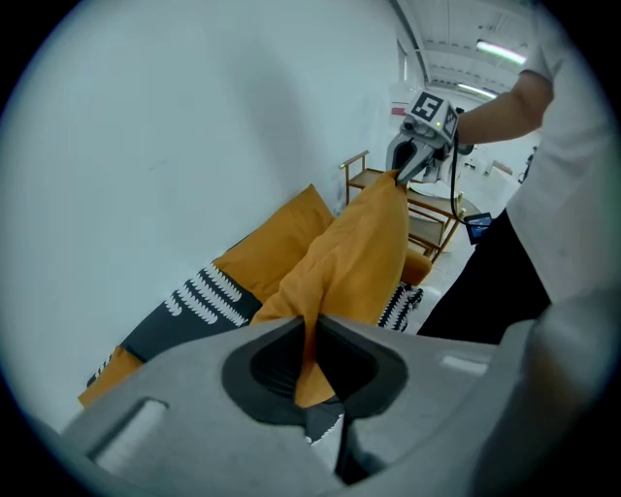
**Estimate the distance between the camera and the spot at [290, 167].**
64.1 cm

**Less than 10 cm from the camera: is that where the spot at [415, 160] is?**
No

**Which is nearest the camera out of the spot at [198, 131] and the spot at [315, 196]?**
The spot at [198, 131]

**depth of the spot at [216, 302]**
50.9 cm

